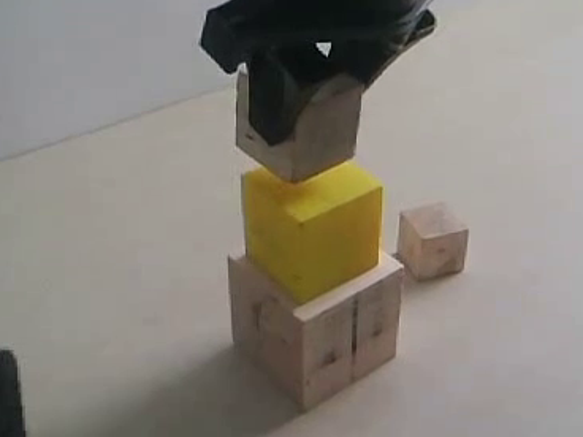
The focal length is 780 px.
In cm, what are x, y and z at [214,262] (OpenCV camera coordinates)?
(-6.0, 3.4, 60.8)

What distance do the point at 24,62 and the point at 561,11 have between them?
0.675 meters

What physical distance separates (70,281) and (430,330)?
0.885ft

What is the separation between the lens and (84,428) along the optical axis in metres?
0.482

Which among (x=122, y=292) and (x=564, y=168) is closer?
(x=122, y=292)

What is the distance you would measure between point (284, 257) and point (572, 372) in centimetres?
21.2

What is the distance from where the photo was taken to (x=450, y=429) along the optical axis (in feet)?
1.549

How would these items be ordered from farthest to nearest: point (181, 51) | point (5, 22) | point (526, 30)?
1. point (526, 30)
2. point (181, 51)
3. point (5, 22)

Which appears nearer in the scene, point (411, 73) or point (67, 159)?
point (67, 159)

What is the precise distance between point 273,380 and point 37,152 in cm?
37.2

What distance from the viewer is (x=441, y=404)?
488 millimetres

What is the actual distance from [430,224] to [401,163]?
15.1 centimetres

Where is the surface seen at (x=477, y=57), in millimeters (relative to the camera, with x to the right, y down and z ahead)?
(217, -187, 900)

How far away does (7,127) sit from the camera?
2.366 ft

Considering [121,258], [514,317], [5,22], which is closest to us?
[514,317]

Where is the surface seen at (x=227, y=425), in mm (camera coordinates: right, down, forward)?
(-39, 126, 481)

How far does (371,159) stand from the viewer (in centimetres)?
72.7

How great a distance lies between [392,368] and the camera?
20.22 inches

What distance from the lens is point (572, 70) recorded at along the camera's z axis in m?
0.864

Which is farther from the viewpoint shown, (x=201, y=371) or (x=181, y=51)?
(x=181, y=51)

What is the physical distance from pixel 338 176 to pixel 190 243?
212 millimetres

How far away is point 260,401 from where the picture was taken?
49.5cm

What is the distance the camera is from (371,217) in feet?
1.480
